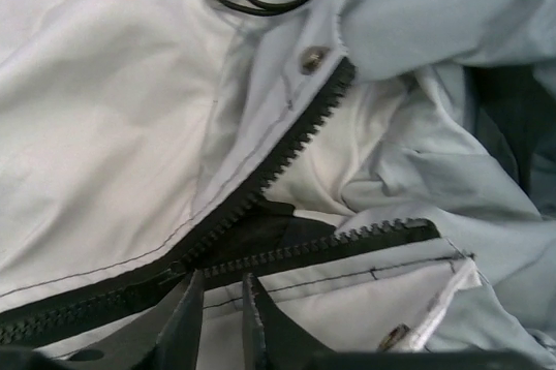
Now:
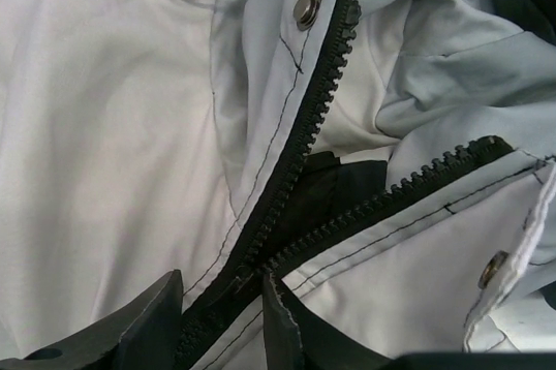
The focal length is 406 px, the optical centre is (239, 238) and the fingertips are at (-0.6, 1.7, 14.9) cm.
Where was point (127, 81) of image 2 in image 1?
[143, 60]
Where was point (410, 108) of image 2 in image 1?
[376, 189]
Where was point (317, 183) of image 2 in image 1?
[267, 226]
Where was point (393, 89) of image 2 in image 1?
[366, 168]
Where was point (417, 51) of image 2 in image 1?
[395, 140]
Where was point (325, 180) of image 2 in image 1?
[275, 225]
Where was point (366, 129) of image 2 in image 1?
[331, 195]
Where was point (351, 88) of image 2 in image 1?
[329, 153]
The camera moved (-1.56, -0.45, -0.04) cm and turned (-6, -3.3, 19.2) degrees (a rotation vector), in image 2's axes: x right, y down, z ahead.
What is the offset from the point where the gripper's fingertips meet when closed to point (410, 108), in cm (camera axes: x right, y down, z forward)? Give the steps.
In image 1: (376, 189)
Lens distortion: small
Corrected for the turn = (376, 189) rotated by (6, 3.3, -19.2) degrees = (374, 96)
Shift in x = 374 - 410 = -36 px
Pixels from centre = 374 - 239 = 135 px
Depth = (focal length × move right - pixels from centre × move ahead) / shift = (406 × (-1.56) - 135 × (-0.04)) / (-36) = (-633.36 - (-5.4)) / (-36) = -627.96 / (-36) = 17.4 cm
Right of the camera = (x - centre x) × depth / focal length = (410 - 239) × 17.4 / 406 = 7.3 cm
Down from the camera = (y - centre y) × depth / focal length = (108 - 238) × 17.4 / 406 = -5.6 cm
Offset = (right, down, depth) - fingertips = (7.3, -5.6, 17.4) - (-0.6, 1.7, 14.9) = (7.9, -7.3, 2.5) cm
If I closed now, would that point be between the fingertips? no
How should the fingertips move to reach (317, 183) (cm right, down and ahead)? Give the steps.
In image 1: (267, 226)
Lens distortion: small
Corrected for the turn = (267, 226) rotated by (6, 3.3, -19.2) degrees = (278, 171)
Shift in x = 278 - 317 = -39 px
Pixels from centre = 278 - 239 = 39 px
Depth = (focal length × move right - pixels from centre × move ahead) / shift = (406 × (-1.56) - 39 × (-0.04)) / (-39) = (-633.36 - (-1.56)) / (-39) = -631.8 / (-39) = 16.2 cm
Right of the camera = (x - centre x) × depth / focal length = (317 - 239) × 16.2 / 406 = 3.1 cm
Down from the camera = (y - centre y) × depth / focal length = (183 - 238) × 16.2 / 406 = -2.2 cm
Offset = (right, down, depth) - fingertips = (3.1, -2.2, 16.2) - (-0.6, 1.7, 14.9) = (3.7, -3.9, 1.3) cm
If I closed now, would that point be between the fingertips? no
